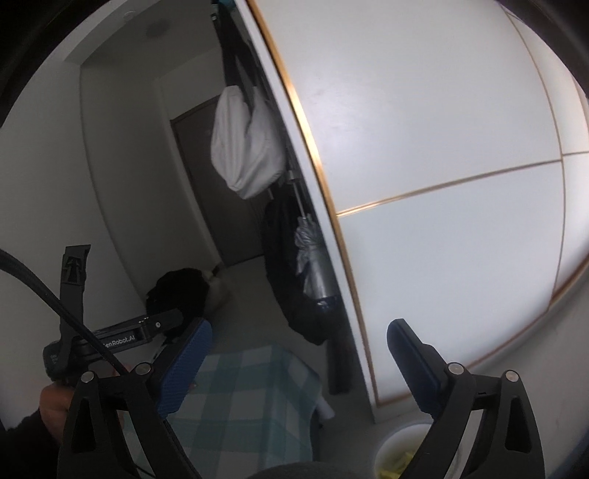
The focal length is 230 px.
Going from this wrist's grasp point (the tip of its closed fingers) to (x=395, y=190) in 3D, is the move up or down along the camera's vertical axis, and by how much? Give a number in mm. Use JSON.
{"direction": "up", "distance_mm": 139}

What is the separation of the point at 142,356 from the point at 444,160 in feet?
5.538

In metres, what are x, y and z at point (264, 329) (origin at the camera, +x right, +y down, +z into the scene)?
(-0.219, 0.445, 1.308)

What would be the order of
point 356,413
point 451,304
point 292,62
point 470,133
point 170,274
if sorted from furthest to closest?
point 170,274 > point 356,413 > point 451,304 > point 470,133 > point 292,62

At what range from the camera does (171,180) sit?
6.945 ft

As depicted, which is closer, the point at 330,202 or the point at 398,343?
the point at 398,343

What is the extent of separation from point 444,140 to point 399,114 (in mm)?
94

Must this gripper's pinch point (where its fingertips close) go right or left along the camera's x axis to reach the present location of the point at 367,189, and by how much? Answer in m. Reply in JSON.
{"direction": "right", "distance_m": 0.101}

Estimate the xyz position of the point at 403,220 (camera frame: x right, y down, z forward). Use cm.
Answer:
(16.8, -5.7, 34.2)

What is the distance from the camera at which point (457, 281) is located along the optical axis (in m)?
0.386

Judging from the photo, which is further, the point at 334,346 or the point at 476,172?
the point at 334,346

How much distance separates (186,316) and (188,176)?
1.844 m

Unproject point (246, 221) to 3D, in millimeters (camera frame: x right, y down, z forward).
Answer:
(-628, -403, 2589)

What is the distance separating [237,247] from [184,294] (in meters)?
1.462

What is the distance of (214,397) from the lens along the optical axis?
1.296 feet

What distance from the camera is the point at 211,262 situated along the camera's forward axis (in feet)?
8.509

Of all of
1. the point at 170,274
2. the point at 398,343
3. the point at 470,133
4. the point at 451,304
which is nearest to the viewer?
the point at 398,343

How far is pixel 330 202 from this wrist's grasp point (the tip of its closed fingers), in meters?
0.238

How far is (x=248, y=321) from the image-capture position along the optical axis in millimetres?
1438

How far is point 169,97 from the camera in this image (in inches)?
76.82

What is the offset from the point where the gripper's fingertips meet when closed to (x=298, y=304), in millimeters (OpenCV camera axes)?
(-7, 91, 458)

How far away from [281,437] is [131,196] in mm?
1916

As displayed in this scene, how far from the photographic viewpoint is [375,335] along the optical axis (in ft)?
1.386

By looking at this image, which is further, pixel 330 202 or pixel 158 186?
pixel 158 186

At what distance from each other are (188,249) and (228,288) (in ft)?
2.015

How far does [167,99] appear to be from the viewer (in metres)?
1.955

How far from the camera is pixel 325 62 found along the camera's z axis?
0.829 ft
